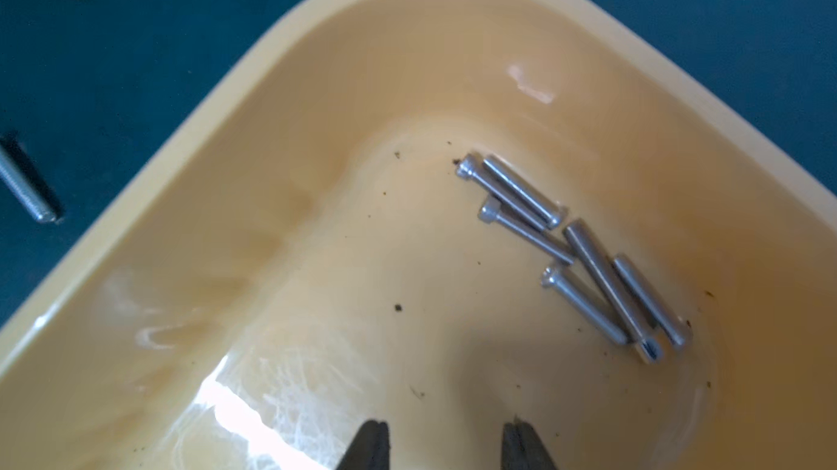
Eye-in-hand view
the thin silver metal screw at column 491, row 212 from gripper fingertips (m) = 0.076
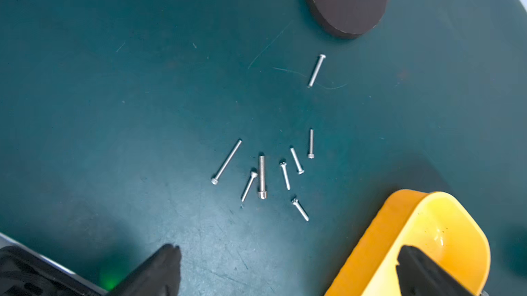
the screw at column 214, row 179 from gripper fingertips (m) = 0.189
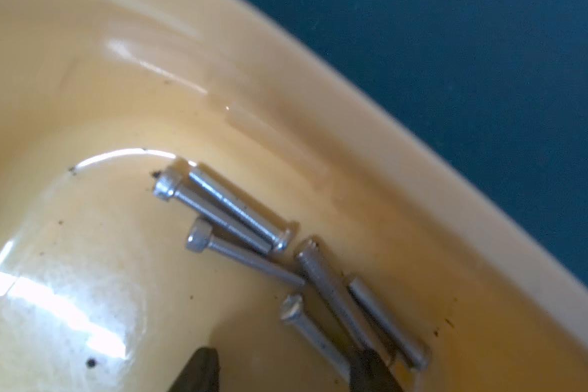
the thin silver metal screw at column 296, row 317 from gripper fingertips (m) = 0.016
